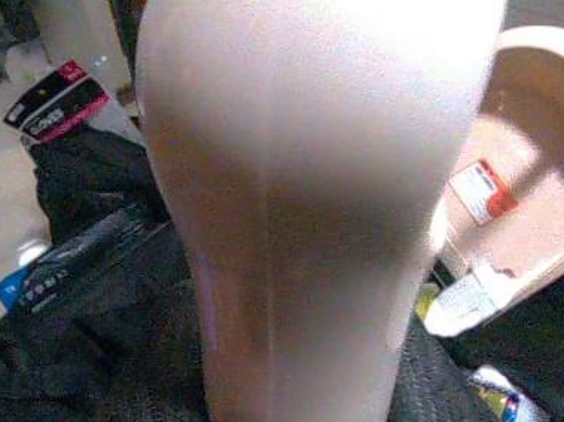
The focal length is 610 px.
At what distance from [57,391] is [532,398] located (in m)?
0.60

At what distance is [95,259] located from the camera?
78.0 centimetres

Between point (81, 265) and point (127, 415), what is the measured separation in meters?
0.75

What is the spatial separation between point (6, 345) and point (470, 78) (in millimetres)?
585

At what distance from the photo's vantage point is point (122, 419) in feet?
0.19

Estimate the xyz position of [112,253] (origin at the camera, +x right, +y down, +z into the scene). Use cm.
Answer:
(-22.6, 5.7, 79.0)

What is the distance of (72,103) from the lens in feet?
2.77

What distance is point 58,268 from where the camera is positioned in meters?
0.75

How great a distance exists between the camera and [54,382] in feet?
1.73

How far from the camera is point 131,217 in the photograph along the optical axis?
2.669ft

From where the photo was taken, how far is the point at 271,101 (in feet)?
0.20

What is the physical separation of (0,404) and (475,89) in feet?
1.76

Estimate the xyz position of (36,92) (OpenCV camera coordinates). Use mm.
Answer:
(-340, -163, 830)

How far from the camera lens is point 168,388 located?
63mm

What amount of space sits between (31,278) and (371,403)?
750mm

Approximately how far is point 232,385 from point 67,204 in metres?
0.83

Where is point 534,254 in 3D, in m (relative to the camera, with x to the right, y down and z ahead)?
(0.250, 0.046, 0.628)

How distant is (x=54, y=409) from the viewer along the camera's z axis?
20.18 inches
